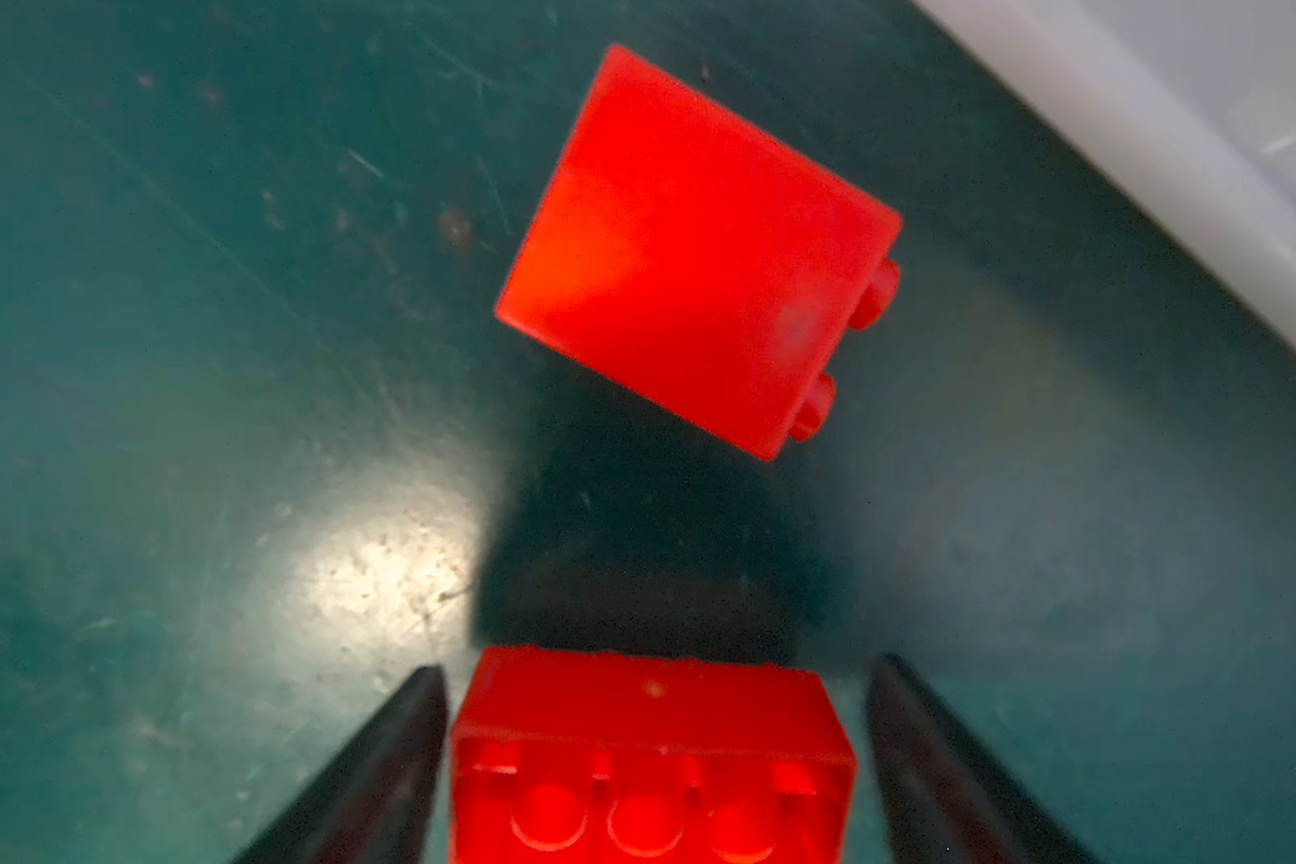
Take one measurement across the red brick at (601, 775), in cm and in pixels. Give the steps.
Physical size ≈ 6.3 cm
Edge pixels: (450, 775), (854, 775)
Size in pixels = 854 − 450 = 404 px
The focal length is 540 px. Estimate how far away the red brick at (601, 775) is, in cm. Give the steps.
Distance = focal length × physical size ÷ size in pixels = 540 × 6.3 ÷ 404 = 8.4 cm
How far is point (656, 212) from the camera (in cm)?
6.5
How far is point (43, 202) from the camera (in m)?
0.094
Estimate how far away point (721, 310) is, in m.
0.067
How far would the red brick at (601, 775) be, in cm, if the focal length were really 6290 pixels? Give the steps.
Distance = focal length × physical size ÷ size in pixels = 6290 × 6.3 ÷ 404 = 98.1 cm
